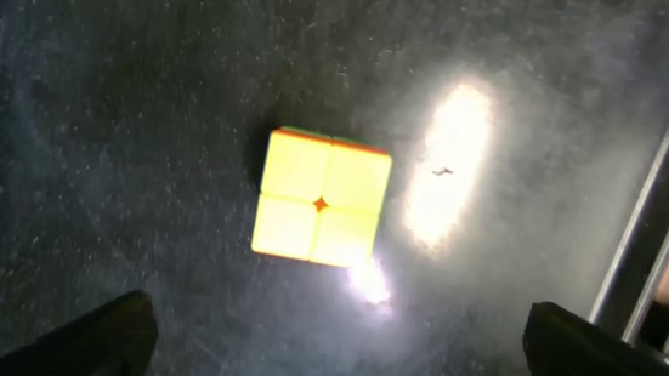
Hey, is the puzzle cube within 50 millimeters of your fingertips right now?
no
